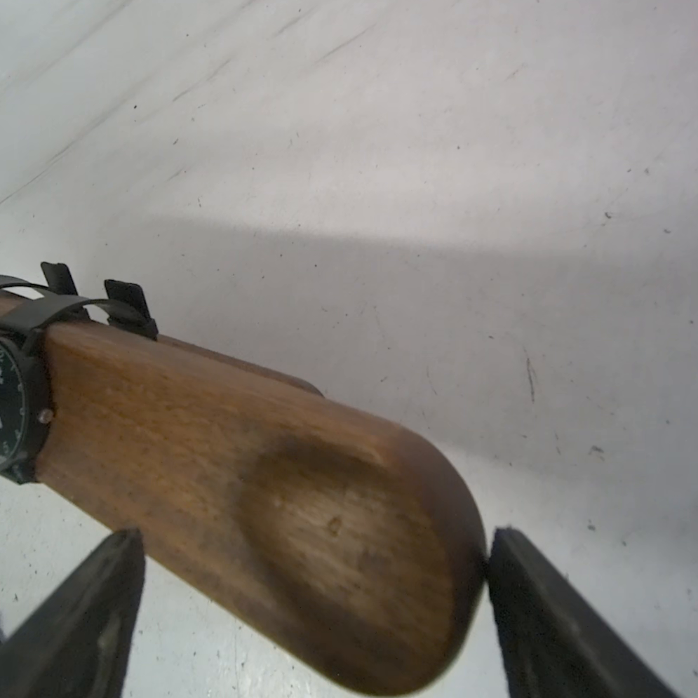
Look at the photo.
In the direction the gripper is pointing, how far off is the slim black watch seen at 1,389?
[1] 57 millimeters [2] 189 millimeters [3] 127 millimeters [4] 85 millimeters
1
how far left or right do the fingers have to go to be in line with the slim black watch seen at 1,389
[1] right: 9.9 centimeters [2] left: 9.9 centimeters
2
